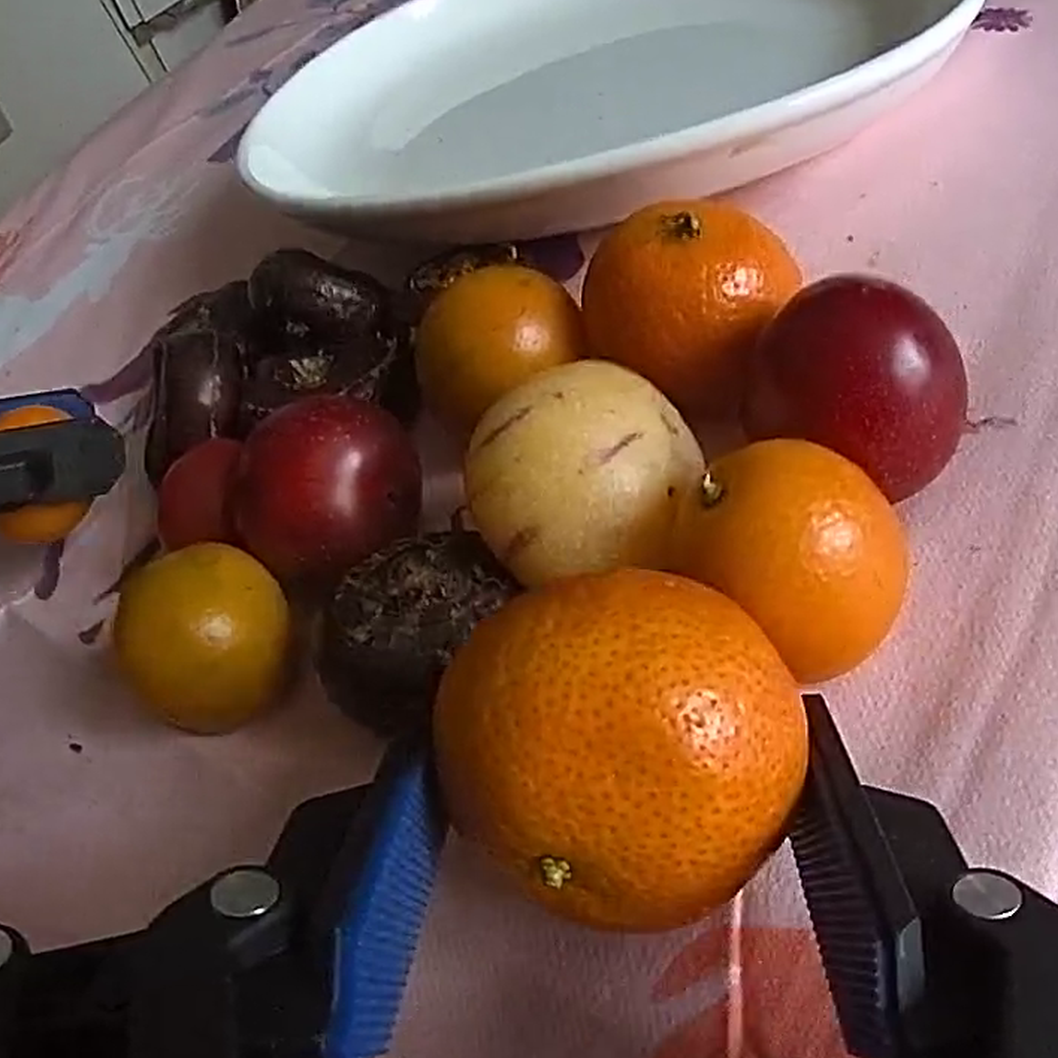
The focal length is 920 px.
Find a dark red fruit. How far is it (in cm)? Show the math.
Location: (858, 369)
Endpoints: (762, 333), (965, 424)
Span in pixels = √((965 − 762)² + (424 − 333)²) = 222 px
Actual span ≈ 3.7 cm
Depth = focal length × actual span / span in pixels = 920 × 3.7 / 222 = 15.3 cm
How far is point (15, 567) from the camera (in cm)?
23.1
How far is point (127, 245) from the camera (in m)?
0.37
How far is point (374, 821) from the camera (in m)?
0.09
